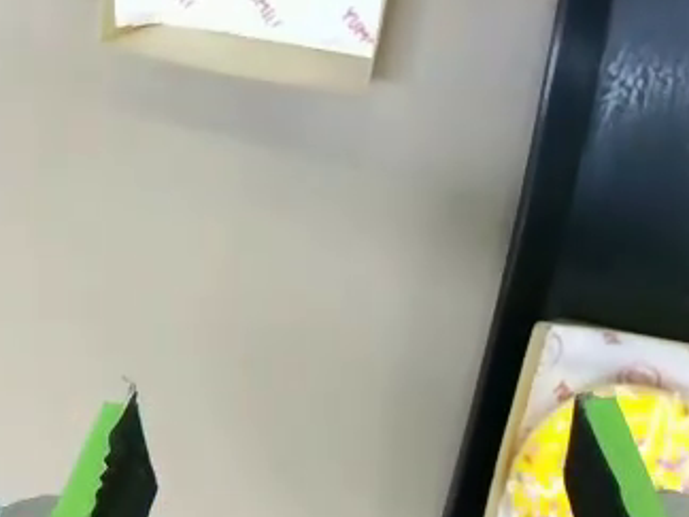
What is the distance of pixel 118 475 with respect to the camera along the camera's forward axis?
0.12 m

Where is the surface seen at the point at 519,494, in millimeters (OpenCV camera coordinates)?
(72, 98, 303)

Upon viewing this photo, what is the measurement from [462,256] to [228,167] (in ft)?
0.38

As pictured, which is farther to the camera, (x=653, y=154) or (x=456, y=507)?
(x=456, y=507)

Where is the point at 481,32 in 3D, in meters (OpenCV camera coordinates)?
(0.055, -0.089, 0.295)

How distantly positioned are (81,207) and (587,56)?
0.26 m

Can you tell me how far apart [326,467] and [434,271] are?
4.78 inches

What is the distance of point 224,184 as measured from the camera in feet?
1.16

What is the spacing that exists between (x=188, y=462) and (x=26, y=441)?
4.94 inches

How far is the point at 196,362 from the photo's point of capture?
390 millimetres

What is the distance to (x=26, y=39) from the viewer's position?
1.220 ft

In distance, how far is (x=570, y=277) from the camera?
30.6cm

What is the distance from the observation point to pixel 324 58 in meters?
0.32

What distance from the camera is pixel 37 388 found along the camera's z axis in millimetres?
440

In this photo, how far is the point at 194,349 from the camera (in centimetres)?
38.8

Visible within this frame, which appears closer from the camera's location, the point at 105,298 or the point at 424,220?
the point at 424,220

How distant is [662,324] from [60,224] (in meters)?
0.30

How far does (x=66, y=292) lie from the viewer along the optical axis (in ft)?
1.34

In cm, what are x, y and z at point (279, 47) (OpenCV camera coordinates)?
(-2.8, -9.0, 32.3)

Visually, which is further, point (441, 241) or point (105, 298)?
point (105, 298)

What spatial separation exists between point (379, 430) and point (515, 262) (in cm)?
11.7

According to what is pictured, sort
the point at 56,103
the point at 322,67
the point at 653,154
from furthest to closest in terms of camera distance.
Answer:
the point at 56,103 > the point at 322,67 > the point at 653,154

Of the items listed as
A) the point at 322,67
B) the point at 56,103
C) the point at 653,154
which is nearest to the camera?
the point at 653,154
